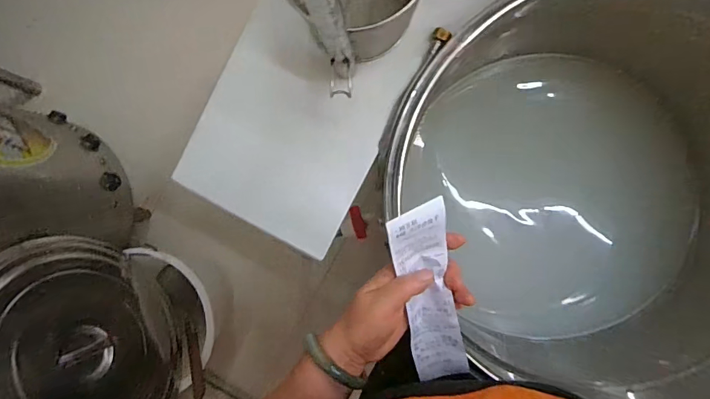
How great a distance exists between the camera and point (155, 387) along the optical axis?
3.236 feet

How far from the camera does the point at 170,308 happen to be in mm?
1128

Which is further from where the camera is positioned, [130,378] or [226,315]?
[226,315]

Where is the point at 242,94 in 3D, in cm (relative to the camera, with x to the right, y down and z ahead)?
(-15.4, -14.3, 58.3)

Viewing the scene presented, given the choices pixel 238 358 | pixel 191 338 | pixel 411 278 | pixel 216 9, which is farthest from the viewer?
pixel 216 9

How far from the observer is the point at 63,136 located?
1.10m

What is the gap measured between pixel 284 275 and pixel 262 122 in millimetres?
902

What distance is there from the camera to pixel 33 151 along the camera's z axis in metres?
0.96

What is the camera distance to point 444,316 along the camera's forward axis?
1.428ft

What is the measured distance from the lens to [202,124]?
59.5 centimetres

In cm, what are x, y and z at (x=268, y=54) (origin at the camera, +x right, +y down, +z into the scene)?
(-11.5, -19.0, 56.9)

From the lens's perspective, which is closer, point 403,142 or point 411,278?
point 411,278

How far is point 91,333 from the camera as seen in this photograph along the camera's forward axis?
887mm

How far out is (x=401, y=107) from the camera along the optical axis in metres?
0.56

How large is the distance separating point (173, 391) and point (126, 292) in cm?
27.5

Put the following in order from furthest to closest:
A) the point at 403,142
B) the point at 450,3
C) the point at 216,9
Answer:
the point at 216,9
the point at 450,3
the point at 403,142

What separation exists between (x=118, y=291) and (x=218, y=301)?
0.41m

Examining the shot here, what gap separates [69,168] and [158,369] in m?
0.58

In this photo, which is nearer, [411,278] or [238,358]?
[411,278]

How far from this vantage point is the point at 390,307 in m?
0.38

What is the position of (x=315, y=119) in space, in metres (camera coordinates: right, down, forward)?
(-0.054, -0.106, 0.576)

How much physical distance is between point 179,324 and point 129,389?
201 millimetres

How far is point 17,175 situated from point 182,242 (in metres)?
0.56
